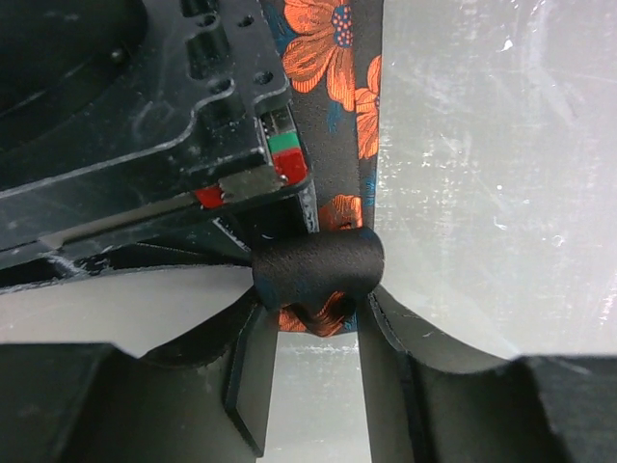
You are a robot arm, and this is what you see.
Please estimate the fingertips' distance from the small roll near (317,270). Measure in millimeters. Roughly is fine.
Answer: about 42 mm
